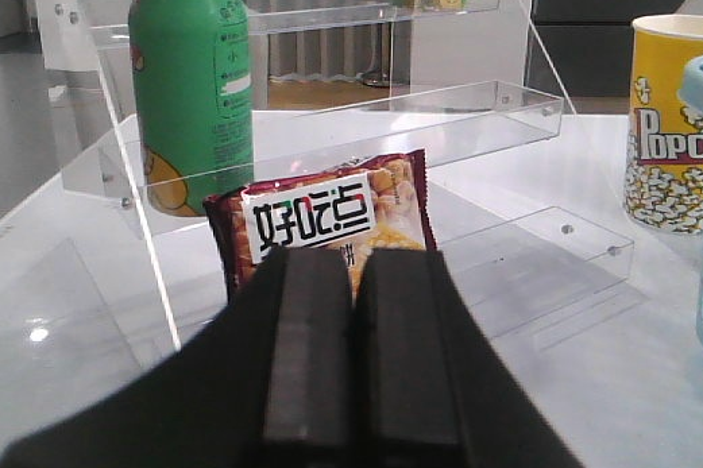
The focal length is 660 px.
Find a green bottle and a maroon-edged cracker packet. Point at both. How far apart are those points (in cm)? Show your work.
Green bottle: pixel (188, 39), depth ≈ 35.4 cm
Maroon-edged cracker packet: pixel (331, 211), depth ≈ 37.6 cm
Gap across the image ≈ 12.0 cm
Depth gap = 37.6 − 35.4 = 2.2 cm
Straight-line distance = √(gap across the image² + depth gap²) = √(12.0² + 2.2²) = 12.2 cm
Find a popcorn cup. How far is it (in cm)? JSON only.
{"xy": [680, 123], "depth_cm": 55.0}
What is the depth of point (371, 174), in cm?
39.4
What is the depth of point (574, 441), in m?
0.358
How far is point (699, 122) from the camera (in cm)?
54.2
